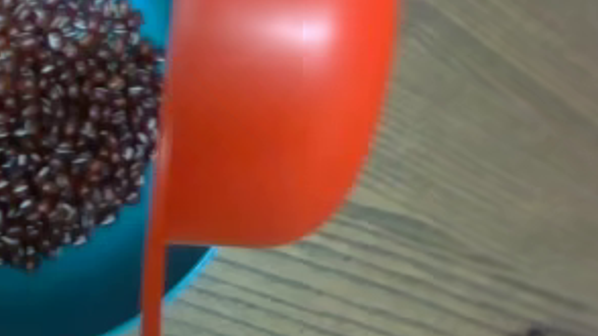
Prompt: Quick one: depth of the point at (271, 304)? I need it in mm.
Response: About 314 millimeters from the camera.

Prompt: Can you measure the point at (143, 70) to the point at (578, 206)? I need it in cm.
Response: approx 25.0 centimeters

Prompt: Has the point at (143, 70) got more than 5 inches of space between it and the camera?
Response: Yes.

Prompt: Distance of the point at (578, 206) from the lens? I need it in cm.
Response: Approximately 37.9 centimeters.

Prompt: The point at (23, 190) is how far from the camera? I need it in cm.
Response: I'd estimate 21.9 centimeters.

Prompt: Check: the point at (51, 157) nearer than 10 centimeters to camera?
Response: No.

